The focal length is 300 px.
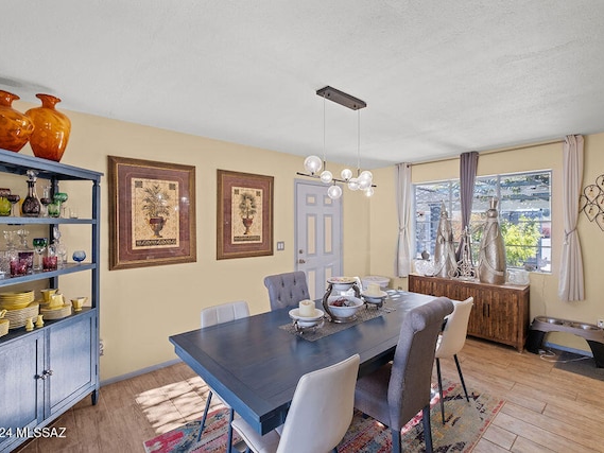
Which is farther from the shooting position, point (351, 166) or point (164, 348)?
point (351, 166)

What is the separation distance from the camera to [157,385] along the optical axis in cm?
282

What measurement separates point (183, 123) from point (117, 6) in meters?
1.63

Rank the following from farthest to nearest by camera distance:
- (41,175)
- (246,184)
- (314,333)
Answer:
(246,184) > (41,175) > (314,333)

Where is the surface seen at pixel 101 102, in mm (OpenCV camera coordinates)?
(-1618, -1005, 2468)

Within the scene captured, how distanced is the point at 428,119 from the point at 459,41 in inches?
48.9

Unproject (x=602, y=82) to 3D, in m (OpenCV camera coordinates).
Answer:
(2.07, -0.99, 1.99)

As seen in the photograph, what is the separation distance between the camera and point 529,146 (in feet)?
12.0

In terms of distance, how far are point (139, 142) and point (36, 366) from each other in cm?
203

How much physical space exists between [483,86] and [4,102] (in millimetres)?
3222

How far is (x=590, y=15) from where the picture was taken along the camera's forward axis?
1366 millimetres

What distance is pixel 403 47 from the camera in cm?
164

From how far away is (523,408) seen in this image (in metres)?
2.36

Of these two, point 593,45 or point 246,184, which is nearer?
point 593,45

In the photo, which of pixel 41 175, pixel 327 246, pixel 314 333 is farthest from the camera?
pixel 327 246

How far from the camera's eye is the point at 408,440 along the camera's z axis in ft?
6.71

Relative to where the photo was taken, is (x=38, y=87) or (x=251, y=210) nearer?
(x=38, y=87)

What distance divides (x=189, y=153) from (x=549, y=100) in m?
3.39

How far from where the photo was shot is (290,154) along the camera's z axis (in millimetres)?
4316

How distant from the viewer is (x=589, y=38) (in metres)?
1.53

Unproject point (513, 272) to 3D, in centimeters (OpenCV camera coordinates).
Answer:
(267, 58, 369)

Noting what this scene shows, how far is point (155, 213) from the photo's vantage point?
10.3 feet

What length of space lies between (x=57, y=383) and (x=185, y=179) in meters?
2.04
